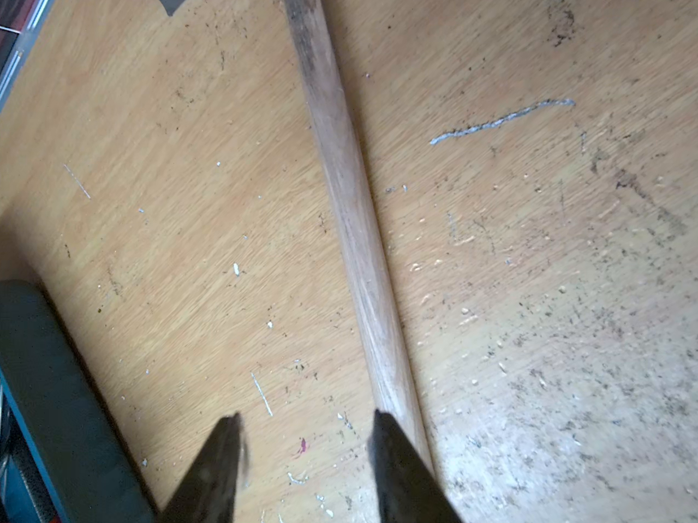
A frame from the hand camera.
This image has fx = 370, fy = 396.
**Does the wooden handle at pixel 389,391 sit left of your fingertips?
(A) Yes (B) No**
(B) No

**Would the fingertips move past the wooden handle at pixel 389,391 with the gripper advancing 6 cm?
(A) Yes (B) No**
(B) No

